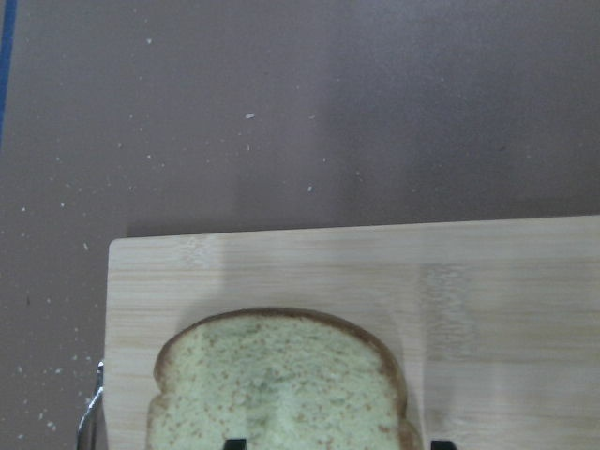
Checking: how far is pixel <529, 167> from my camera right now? Close to 18.7 cm.
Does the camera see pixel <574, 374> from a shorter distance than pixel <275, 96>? yes
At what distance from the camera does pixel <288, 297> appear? Approximately 19.2 cm.
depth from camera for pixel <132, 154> Somewhere near 24.3 cm.
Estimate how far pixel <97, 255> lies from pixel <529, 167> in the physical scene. Straight line: 22.2 cm.
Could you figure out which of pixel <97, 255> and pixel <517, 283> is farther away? That's pixel <97, 255>.
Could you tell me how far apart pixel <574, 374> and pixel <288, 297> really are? 11.4 cm
